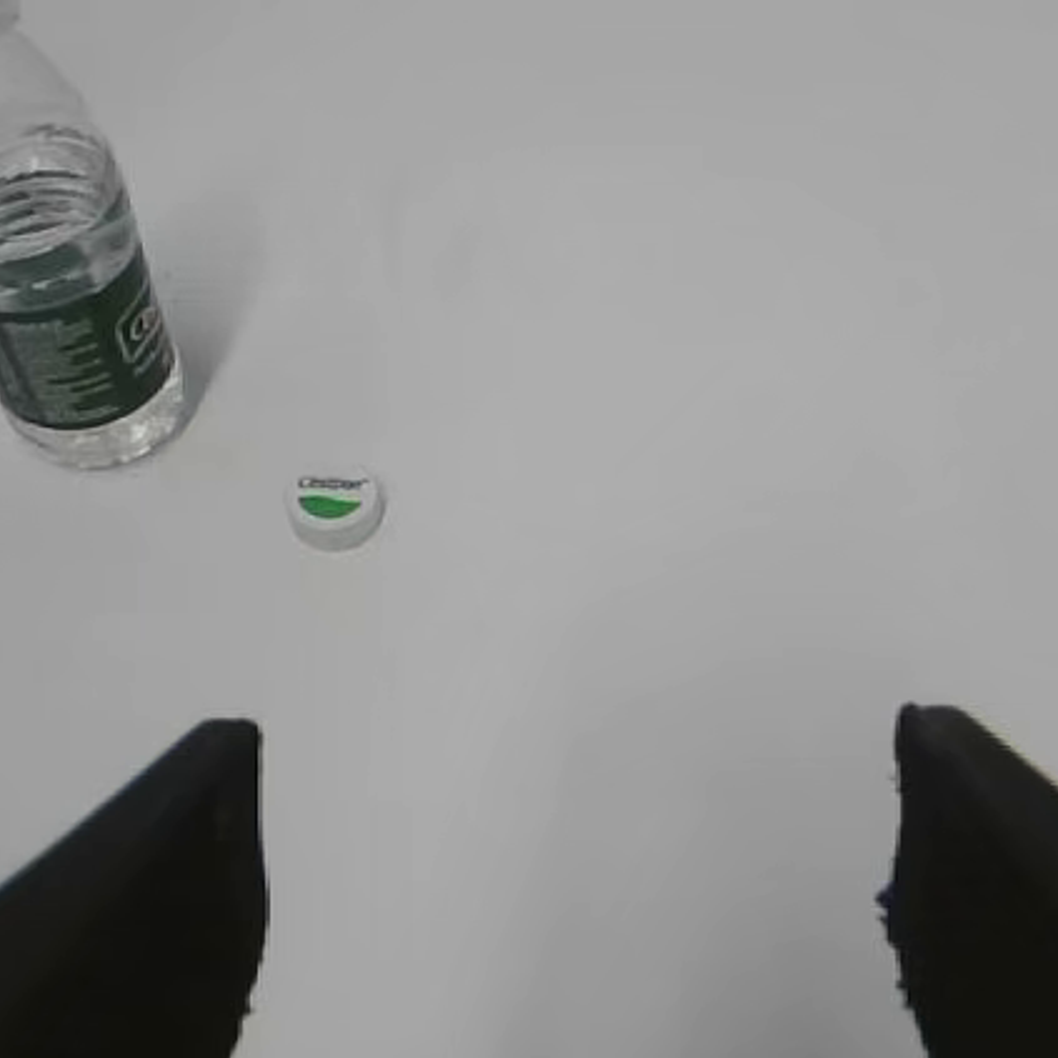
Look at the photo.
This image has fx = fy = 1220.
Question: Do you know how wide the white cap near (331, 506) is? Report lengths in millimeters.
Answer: ~31 millimeters.

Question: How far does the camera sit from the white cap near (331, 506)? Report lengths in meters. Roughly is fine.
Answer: ~0.41 meters.

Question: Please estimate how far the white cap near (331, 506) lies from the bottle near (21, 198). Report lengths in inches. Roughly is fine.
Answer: ~5 inches.

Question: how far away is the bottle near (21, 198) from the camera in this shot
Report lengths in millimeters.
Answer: ~345 millimeters.

